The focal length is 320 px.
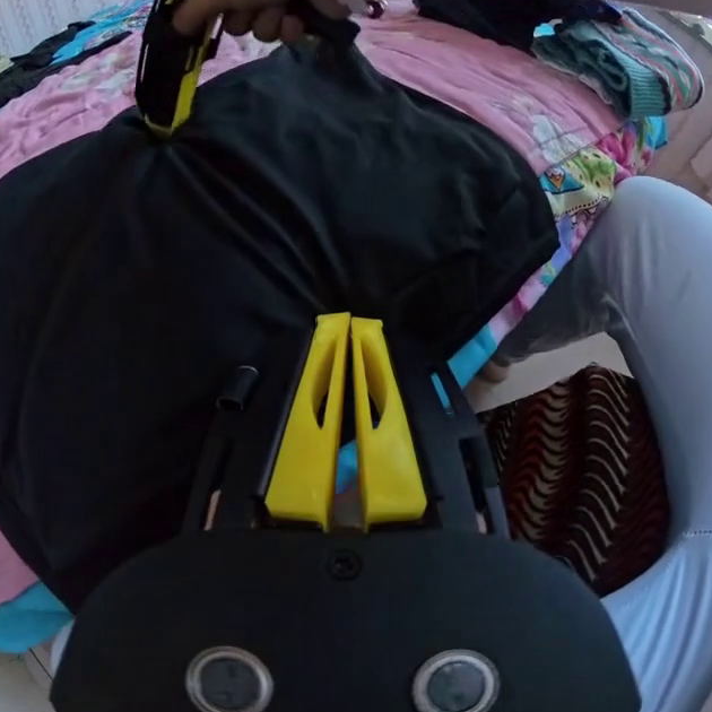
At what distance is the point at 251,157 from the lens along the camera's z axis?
196 mm

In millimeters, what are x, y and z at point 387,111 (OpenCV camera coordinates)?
(30, -236, 249)

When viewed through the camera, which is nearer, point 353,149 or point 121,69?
point 353,149

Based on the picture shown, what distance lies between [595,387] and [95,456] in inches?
15.48

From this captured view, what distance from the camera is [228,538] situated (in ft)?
0.173

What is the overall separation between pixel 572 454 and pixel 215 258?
33.0cm

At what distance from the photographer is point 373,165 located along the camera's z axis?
8.64 inches

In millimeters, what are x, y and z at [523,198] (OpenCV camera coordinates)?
(160, -145, 250)

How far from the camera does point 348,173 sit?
213mm

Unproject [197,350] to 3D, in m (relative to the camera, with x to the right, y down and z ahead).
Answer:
(-0.089, -0.001, 0.166)

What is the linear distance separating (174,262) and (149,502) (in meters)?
0.144

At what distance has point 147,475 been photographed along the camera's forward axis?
0.153 metres

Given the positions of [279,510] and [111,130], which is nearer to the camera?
[279,510]

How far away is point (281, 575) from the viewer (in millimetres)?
48

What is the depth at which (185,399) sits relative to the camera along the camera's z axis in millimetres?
161

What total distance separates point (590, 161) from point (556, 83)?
0.219m

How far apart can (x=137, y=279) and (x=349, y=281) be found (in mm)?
138

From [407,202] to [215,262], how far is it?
144 millimetres

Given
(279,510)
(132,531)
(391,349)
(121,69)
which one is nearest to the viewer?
(279,510)

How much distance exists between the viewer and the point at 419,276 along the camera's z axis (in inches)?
8.50

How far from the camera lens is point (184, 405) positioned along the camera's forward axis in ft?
0.526

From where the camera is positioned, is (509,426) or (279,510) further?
(509,426)

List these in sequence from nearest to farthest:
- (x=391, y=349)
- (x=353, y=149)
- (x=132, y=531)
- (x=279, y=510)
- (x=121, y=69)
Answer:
(x=279, y=510) → (x=391, y=349) → (x=132, y=531) → (x=353, y=149) → (x=121, y=69)
